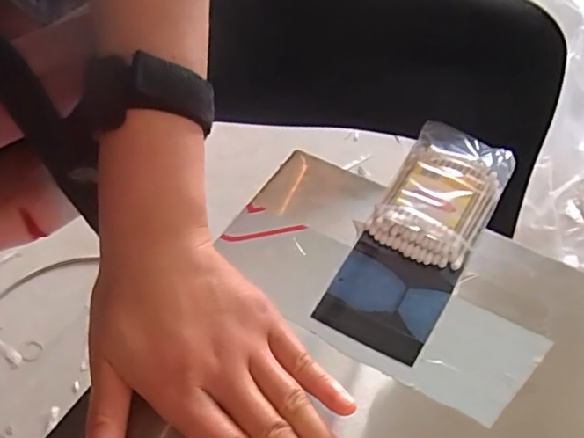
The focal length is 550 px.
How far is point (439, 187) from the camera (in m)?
0.340
